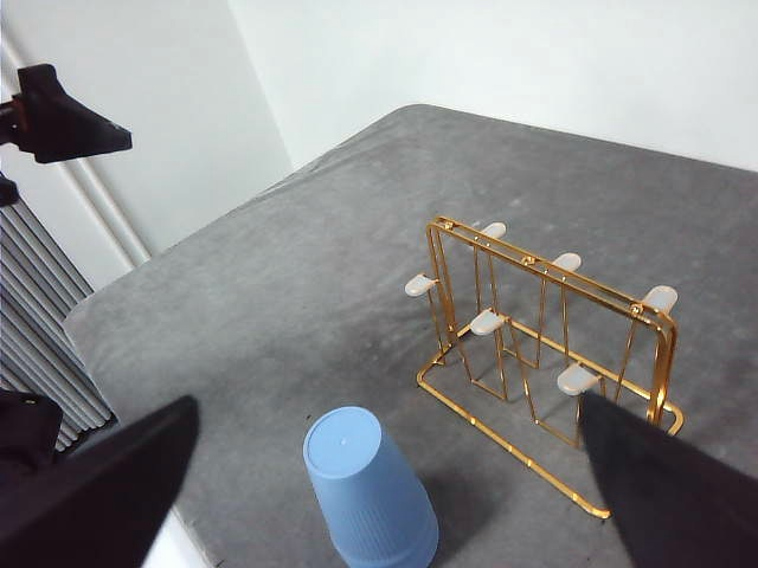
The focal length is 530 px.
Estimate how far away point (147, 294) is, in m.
0.820
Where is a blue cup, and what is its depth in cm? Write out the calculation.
Location: (372, 497)
Opposite edges: (320, 509), (414, 476)
Size in pixels = √((414 - 320)² + (509 - 476)²) = 100 px
Real size ≈ 7.5 cm
Distance from the camera = focal length × real size / size in pixels = 530 × 7.5 / 100 = 39.8 cm
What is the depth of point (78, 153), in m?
0.389
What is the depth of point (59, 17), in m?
1.187
